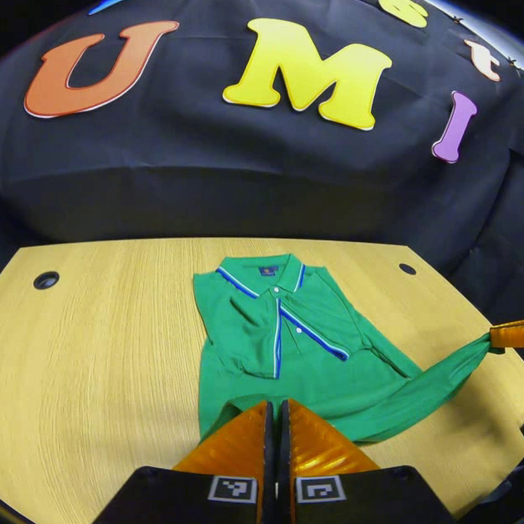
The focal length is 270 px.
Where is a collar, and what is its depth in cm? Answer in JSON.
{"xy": [238, 269], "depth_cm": 44.6}
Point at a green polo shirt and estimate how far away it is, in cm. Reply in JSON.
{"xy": [295, 348], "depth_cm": 33.9}
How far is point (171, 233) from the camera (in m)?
0.524
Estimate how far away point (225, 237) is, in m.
0.575
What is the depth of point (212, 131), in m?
0.398
